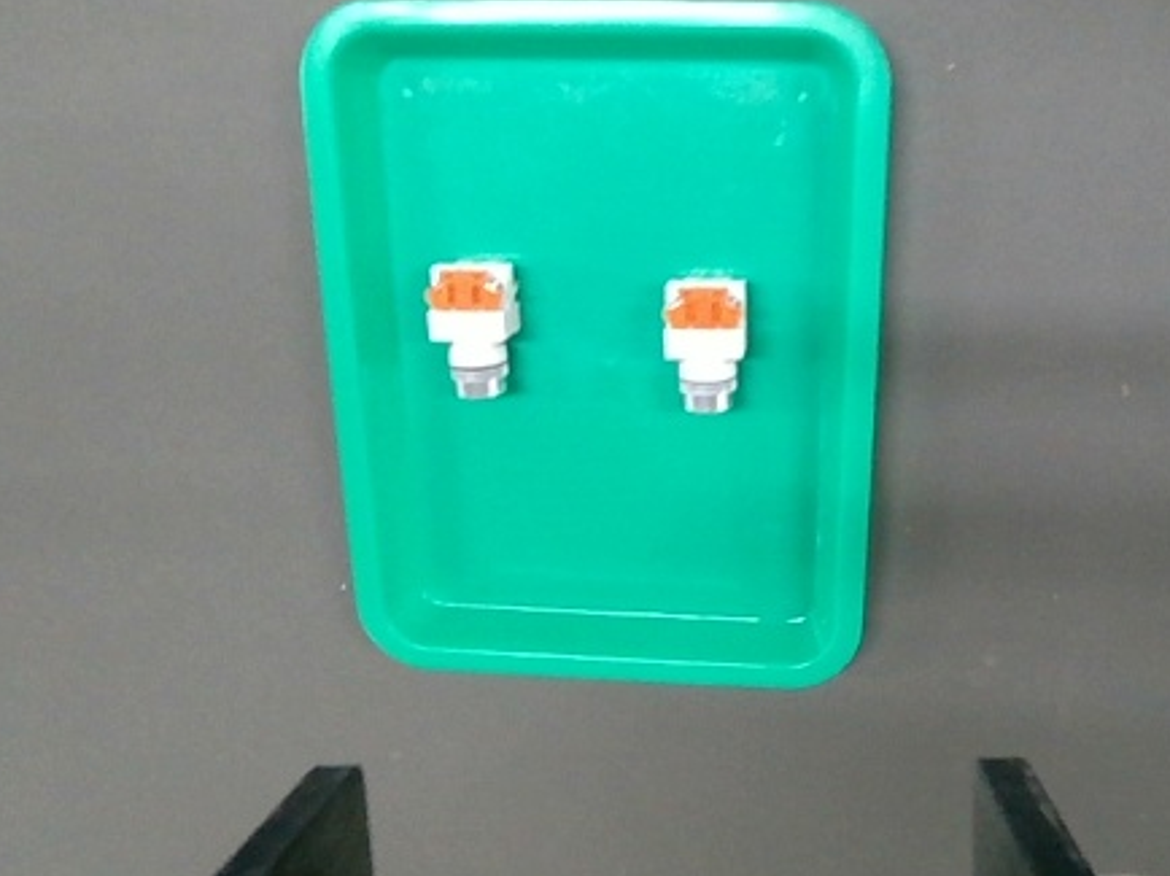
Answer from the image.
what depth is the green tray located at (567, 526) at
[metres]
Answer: 0.555 metres.
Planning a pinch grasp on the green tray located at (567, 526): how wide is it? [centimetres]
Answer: 26.4 centimetres.
